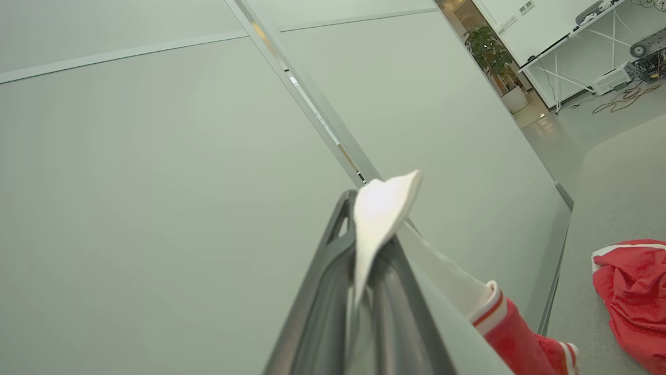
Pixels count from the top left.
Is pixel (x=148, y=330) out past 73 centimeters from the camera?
no
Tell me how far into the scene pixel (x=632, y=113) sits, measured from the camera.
around 195.3 centimeters
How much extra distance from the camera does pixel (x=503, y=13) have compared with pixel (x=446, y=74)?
around 213.1 centimeters
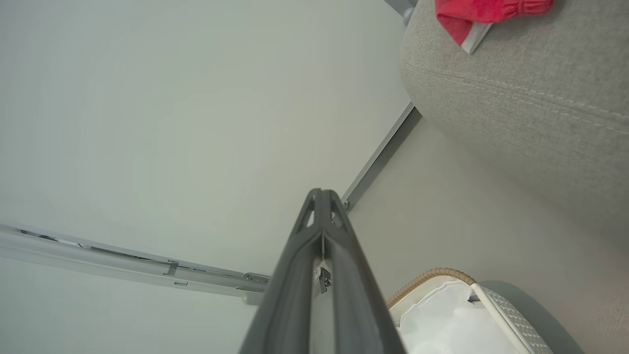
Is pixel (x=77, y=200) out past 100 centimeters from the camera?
no
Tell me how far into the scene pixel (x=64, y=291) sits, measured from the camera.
around 55.4 centimeters
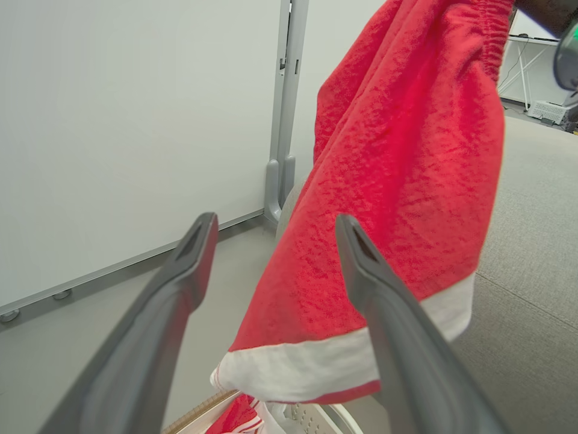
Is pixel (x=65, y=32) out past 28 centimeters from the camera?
yes
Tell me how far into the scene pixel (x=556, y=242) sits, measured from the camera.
around 40.7 centimeters
